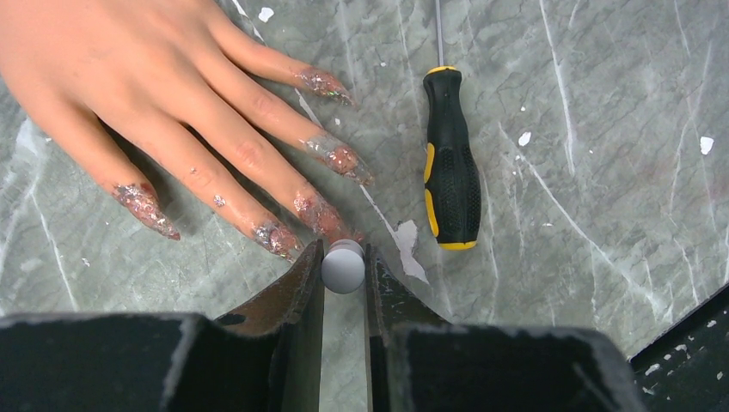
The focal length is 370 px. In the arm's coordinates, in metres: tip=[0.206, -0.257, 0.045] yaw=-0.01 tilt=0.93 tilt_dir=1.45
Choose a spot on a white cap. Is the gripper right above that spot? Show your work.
White cap: at (342, 265)
Where the gripper would land: (348, 251)
Error right in the image: about -0.004 m
Error up in the image: about -0.003 m
Image right, in the arm's axes = (cos(yaw), sin(yaw)) = (cos(-0.01), sin(-0.01)) = (1.000, -0.010)
Image up, in the arm's axes = (-sin(yaw), cos(yaw)) = (0.010, 1.000)
Move = error right * image right + error up * image up = -0.004 * (1.000, -0.010) + (-0.003) * (0.010, 1.000) = (-0.004, -0.003) m
Goal = tip + move = (0.206, -0.257) + (-0.004, -0.003) = (0.202, -0.260) m
Distance to move = sqrt((-0.004)^2 + (-0.003)^2) = 0.005 m
Lined up (within 0.02 m)? 0.005 < 0.02, so yes
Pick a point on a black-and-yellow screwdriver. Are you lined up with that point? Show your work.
Black-and-yellow screwdriver: at (451, 172)
Where the gripper would land: (348, 251)
Error right in the image: about 0.047 m
Error up in the image: about 0.034 m
Image right, in the arm's axes = (cos(yaw), sin(yaw)) = (cos(-0.01), sin(-0.01)) = (1.000, -0.010)
Image up, in the arm's axes = (-sin(yaw), cos(yaw)) = (0.010, 1.000)
Move = error right * image right + error up * image up = 0.047 * (1.000, -0.010) + 0.034 * (0.010, 1.000) = (0.047, 0.034) m
Goal = tip + move = (0.206, -0.257) + (0.047, 0.034) = (0.253, -0.223) m
Distance to move = sqrt(0.047^2 + 0.034^2) = 0.058 m
Lined up (within 0.02 m)? 0.058 >= 0.02, so no
